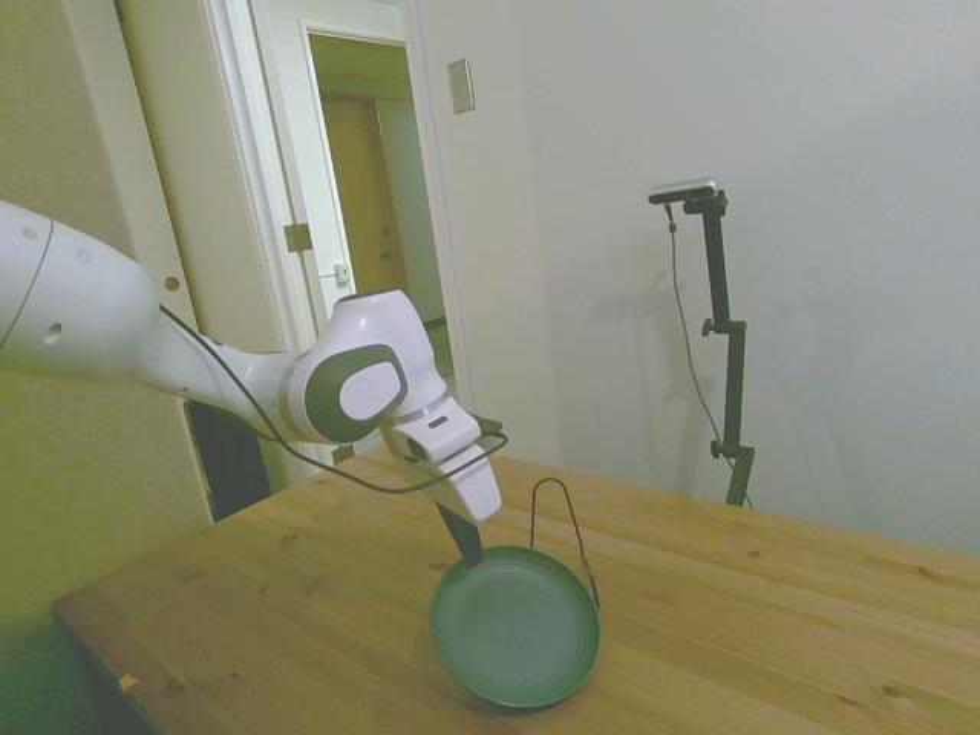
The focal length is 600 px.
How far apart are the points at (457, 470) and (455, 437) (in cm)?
3.4
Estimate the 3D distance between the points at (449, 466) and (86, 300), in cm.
33.9
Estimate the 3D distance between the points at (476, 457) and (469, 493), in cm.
3.8
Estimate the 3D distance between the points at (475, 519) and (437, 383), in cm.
14.9
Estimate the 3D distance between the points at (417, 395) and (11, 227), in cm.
35.7
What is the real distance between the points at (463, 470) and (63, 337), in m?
0.352
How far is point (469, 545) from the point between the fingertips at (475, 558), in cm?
3.1
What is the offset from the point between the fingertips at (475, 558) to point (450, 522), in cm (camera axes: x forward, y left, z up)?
-2.0, 2.9, 4.8
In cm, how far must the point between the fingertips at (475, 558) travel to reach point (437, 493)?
11.3
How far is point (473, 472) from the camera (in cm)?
60.7
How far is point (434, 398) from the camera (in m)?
0.636
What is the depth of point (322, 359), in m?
0.556
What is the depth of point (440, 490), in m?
0.664
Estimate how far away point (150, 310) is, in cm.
44.9
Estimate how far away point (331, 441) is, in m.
0.557
